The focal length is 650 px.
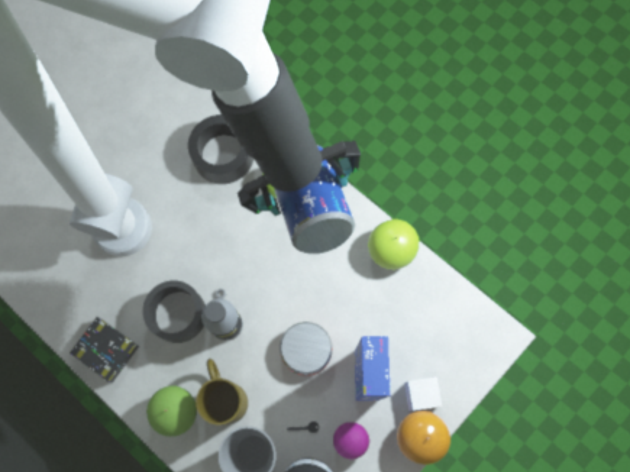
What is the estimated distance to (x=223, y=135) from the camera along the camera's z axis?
3.813ft

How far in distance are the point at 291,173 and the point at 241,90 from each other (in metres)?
0.124

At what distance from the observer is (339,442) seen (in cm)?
96.5

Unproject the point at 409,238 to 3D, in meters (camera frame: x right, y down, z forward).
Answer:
(0.148, 0.004, 1.033)

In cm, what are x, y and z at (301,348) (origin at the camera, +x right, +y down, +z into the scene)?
(-2.1, 17.8, 102.0)

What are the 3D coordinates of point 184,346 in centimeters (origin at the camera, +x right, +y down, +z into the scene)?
(-21.7, 18.4, 105.6)

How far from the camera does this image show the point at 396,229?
3.396ft

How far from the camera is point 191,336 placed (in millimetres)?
1042

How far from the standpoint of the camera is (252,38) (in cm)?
50.9

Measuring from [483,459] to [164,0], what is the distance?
149.6 cm

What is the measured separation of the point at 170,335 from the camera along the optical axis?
1.013 m

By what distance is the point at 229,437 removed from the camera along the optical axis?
93.0 centimetres

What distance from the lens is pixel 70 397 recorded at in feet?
5.430

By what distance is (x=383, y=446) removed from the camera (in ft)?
3.316
